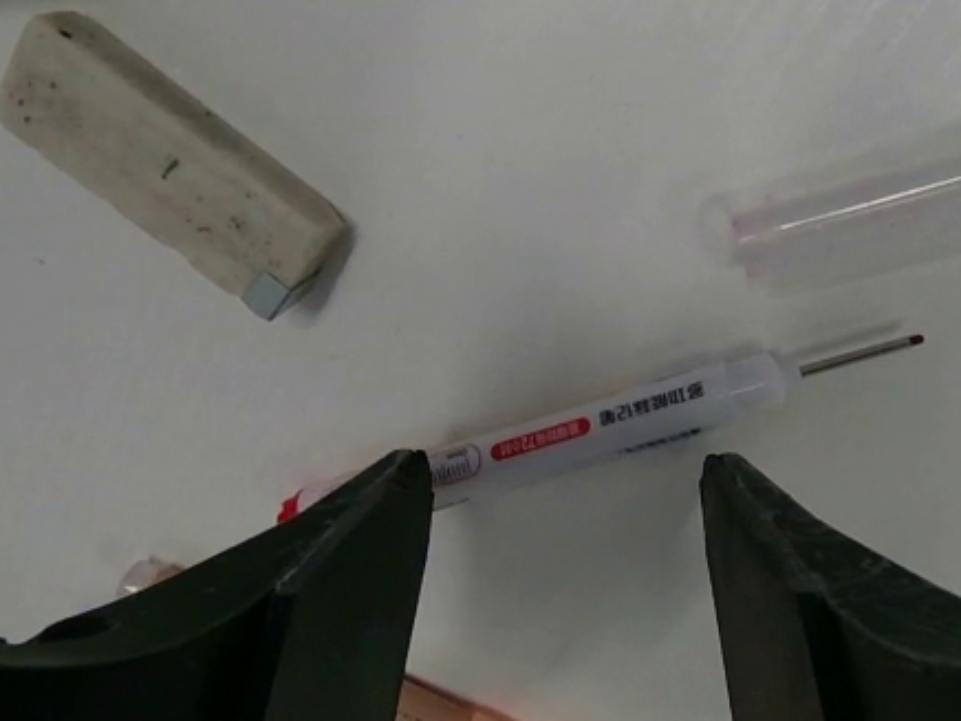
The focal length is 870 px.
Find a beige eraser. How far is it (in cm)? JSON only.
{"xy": [82, 98], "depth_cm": 13.3}
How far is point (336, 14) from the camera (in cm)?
13.2
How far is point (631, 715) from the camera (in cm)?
18.7
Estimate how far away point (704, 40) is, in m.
0.126
